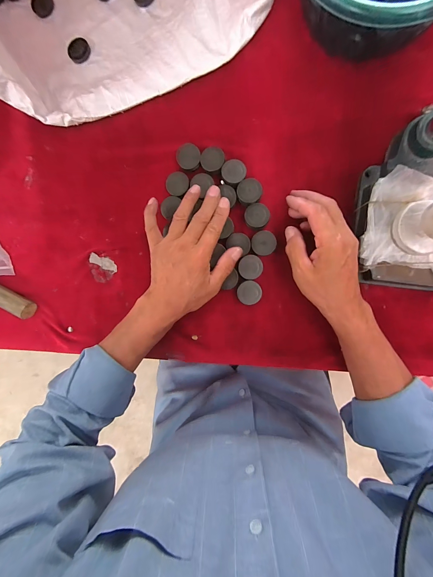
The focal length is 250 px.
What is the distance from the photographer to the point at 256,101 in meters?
0.345

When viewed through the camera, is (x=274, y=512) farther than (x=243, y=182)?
No

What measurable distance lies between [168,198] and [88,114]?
0.552 ft

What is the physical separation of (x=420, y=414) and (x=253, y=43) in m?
0.497

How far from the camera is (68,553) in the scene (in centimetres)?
20.3

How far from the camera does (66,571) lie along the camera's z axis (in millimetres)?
191

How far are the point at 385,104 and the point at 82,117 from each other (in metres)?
0.409

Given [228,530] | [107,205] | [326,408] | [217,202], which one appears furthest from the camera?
[326,408]

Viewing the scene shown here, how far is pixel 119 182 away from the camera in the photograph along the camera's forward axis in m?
0.379

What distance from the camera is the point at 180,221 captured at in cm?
31.8

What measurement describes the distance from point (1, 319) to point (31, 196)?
20.3 cm

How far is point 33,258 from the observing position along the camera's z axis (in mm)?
412

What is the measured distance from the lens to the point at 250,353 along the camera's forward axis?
0.365 metres

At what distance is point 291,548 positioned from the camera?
20.8cm

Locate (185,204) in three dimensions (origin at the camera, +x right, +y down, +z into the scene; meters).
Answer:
(-0.039, -0.108, 0.325)

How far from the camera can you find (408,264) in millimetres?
298

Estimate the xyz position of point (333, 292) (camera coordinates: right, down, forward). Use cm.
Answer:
(13.1, 0.5, 28.3)

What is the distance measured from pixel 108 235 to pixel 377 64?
0.428m

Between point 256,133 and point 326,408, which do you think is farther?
point 326,408

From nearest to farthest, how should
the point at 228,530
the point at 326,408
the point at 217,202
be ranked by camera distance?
the point at 228,530, the point at 217,202, the point at 326,408

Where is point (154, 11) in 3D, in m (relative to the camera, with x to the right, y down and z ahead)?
(-0.087, -0.389, 0.357)

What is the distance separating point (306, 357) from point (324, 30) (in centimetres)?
40.5
